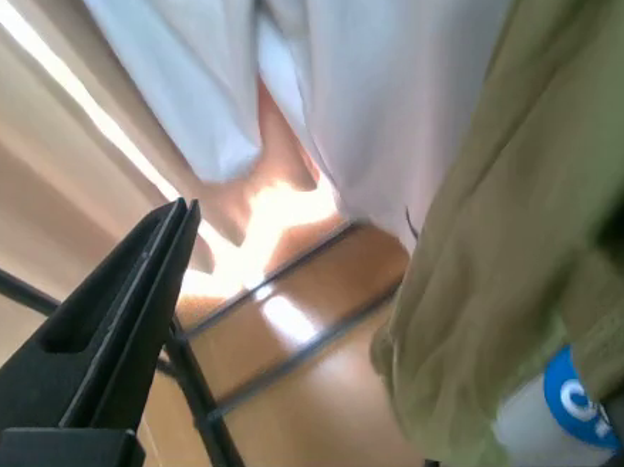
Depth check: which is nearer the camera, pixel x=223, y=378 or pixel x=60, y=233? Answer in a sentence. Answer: It's pixel x=60, y=233.
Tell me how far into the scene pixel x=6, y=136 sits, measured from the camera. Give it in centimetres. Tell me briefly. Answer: Estimated at 54.5 centimetres.
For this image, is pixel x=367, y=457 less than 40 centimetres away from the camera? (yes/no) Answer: no
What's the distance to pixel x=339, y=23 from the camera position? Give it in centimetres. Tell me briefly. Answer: Estimated at 37.4 centimetres.
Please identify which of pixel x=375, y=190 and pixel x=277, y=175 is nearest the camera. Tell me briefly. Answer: Pixel x=375, y=190, I think.
